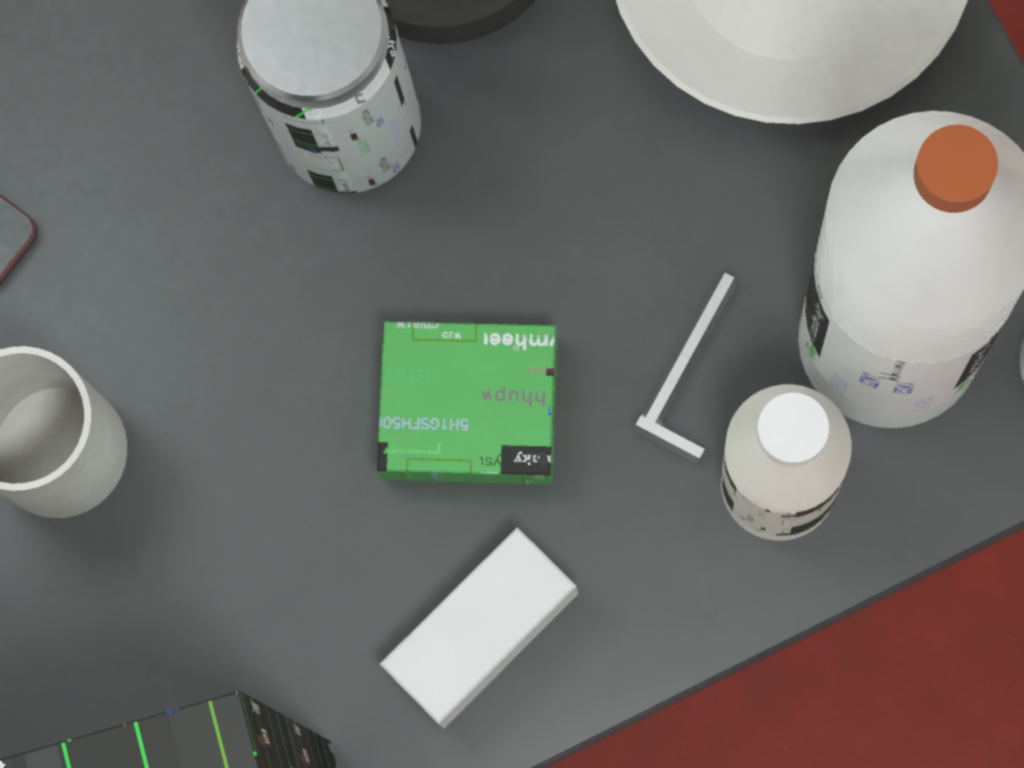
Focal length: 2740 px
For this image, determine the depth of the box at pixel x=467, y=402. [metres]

1.30 m

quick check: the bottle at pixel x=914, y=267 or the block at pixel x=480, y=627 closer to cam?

The bottle

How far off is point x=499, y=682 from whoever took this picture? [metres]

1.30 m

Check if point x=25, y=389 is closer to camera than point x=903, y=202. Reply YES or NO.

NO

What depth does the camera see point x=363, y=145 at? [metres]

1.28 m

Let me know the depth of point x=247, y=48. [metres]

1.21 m

